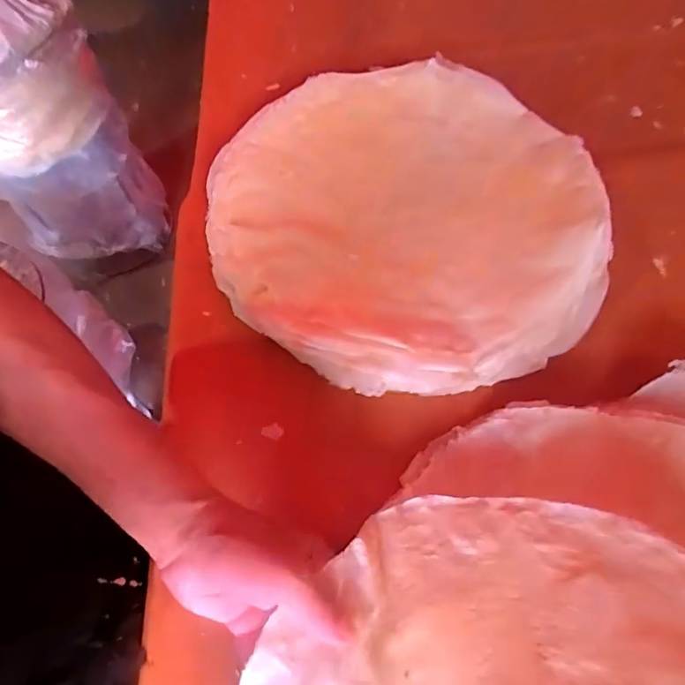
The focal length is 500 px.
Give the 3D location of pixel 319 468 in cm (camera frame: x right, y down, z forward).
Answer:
(-1.9, 10.0, 39.6)

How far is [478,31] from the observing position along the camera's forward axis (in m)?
1.045

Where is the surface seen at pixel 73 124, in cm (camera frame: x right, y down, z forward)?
(-58.1, -47.1, 107.4)

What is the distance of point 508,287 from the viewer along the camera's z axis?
1.438 feet

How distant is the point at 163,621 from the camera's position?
0.346 m

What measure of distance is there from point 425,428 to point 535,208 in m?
0.233

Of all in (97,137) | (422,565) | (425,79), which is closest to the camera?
(422,565)

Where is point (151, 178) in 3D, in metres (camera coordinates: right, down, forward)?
(-0.511, -0.438, 1.328)

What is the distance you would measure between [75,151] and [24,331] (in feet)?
3.278

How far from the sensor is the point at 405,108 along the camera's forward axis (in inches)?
20.86

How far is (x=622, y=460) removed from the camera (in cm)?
37.2

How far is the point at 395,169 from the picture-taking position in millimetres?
506

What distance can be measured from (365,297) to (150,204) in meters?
1.088

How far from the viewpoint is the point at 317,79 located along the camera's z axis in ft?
1.770

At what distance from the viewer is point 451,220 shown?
48.5 cm

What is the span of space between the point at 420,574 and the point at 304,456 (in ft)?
0.408

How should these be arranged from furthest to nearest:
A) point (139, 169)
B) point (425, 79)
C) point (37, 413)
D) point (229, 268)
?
point (139, 169) > point (425, 79) > point (229, 268) > point (37, 413)

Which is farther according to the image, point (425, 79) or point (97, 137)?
point (97, 137)

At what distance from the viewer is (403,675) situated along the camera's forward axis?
0.312m

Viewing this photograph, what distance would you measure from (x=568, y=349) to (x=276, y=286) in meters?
0.265

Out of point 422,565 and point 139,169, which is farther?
point 139,169

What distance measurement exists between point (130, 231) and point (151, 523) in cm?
122.1

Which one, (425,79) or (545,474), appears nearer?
(545,474)
